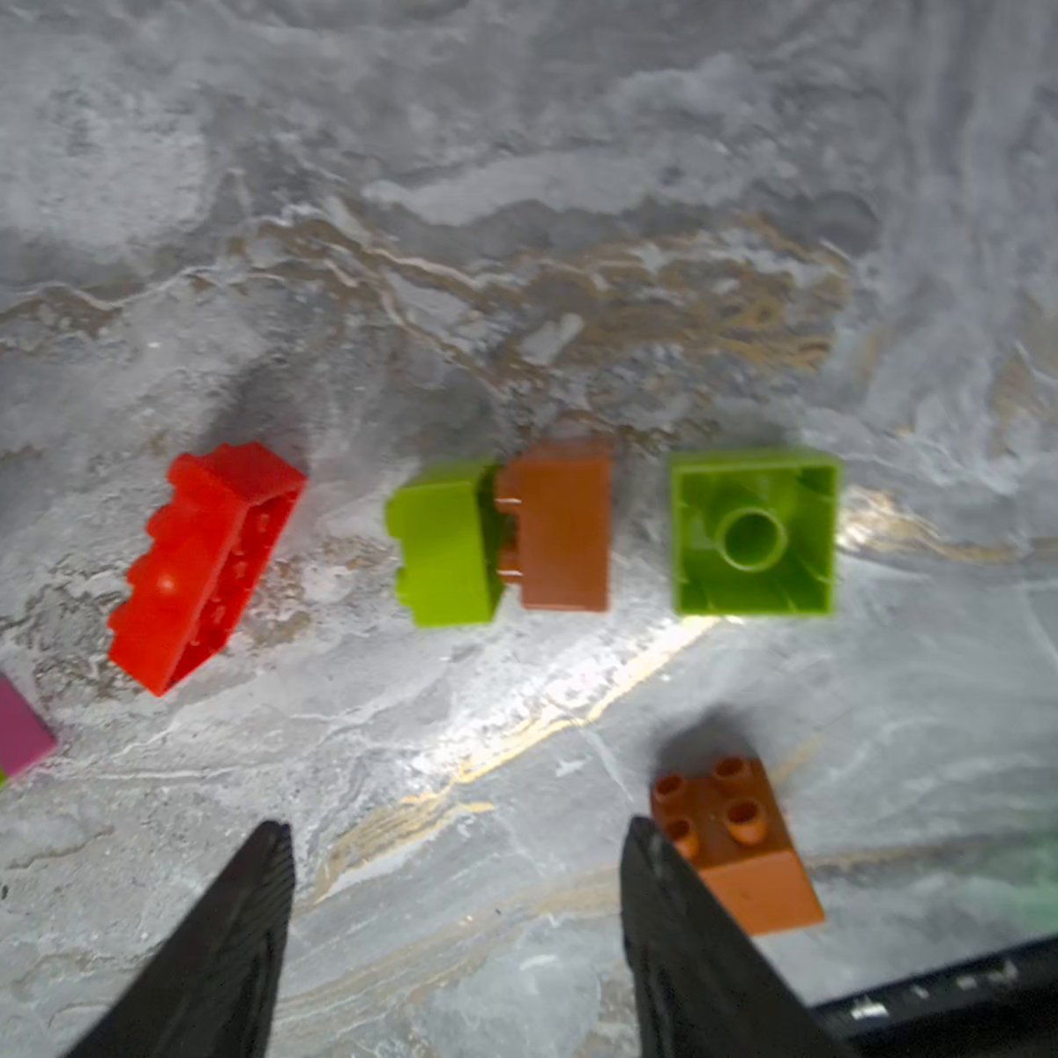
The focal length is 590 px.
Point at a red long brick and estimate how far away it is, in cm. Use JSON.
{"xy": [205, 562], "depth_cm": 14.5}
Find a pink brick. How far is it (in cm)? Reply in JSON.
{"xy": [7, 725], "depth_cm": 21.0}
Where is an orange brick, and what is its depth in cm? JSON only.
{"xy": [734, 853], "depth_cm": 13.6}
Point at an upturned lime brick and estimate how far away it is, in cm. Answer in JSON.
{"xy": [752, 531], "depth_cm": 12.9}
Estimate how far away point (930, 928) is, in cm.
16.0
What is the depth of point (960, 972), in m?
0.161
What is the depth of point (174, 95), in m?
0.158
